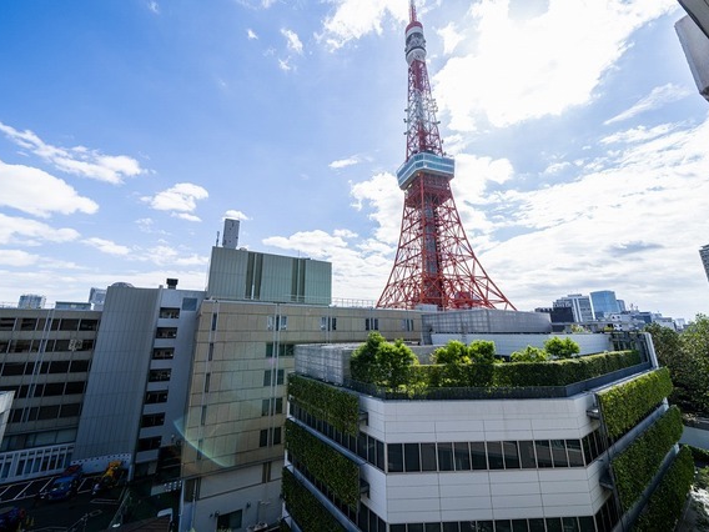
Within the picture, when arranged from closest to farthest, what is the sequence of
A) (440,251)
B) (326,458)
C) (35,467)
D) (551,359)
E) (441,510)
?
(441,510), (326,458), (551,359), (35,467), (440,251)

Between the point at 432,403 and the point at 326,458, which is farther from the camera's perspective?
the point at 326,458

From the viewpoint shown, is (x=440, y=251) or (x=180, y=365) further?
(x=440, y=251)

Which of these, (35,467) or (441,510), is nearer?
(441,510)

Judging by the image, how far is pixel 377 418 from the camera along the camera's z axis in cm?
1356

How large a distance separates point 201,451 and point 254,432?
367 centimetres

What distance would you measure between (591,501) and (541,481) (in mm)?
2296

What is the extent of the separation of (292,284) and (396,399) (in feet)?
70.3

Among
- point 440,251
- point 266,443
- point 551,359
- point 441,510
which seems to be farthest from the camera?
point 440,251

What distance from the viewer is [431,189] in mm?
48935

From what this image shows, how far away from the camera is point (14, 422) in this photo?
27.7m

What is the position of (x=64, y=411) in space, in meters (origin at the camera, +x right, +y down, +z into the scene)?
(-29.54, 14.75, 29.69)

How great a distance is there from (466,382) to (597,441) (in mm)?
6281

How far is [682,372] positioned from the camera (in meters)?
33.6

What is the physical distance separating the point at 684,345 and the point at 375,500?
4203 cm

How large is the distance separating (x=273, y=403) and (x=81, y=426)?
2163cm

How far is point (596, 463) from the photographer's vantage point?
44.4 ft

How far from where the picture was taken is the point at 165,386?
32.0 metres

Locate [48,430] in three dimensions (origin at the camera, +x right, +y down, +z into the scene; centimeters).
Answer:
(-3037, 1622, 2887)

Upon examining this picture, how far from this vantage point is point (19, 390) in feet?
93.4

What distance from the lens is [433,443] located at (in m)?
12.9

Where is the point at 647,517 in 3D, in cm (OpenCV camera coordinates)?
(1471, 1265, 1536)

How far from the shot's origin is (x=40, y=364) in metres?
29.5
